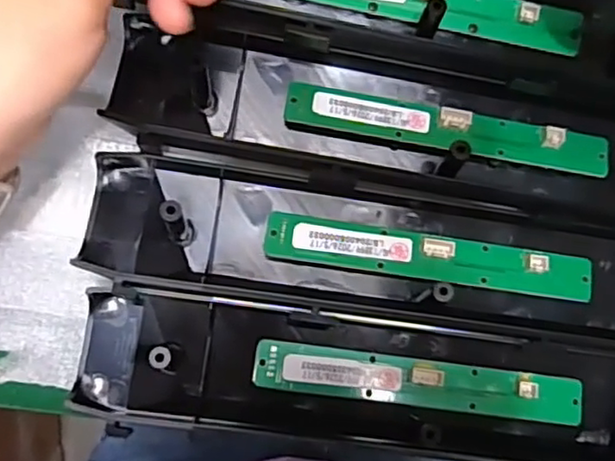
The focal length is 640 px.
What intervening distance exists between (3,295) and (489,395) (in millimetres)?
203

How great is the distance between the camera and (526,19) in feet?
0.89

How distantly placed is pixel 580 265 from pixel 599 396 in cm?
5.8

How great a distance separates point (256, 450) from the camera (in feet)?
1.47

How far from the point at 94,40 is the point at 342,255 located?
0.12 metres

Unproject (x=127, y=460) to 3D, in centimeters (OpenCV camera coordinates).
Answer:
(-12.6, 16.3, 46.0)

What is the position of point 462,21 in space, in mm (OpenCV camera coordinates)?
(67, -89, 273)

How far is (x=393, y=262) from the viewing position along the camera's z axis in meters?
0.26

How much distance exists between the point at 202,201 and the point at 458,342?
0.402ft

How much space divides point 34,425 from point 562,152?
2.845ft

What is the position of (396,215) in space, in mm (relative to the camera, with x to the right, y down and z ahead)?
(38, -6, 271)

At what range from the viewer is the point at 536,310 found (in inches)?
10.91

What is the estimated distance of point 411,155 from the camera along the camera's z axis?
0.28 m

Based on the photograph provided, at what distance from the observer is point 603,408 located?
270 mm

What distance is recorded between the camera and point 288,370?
0.865 feet

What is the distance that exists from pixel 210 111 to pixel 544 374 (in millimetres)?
180

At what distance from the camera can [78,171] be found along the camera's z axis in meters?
0.27

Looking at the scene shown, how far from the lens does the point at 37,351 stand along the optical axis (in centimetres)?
27.3
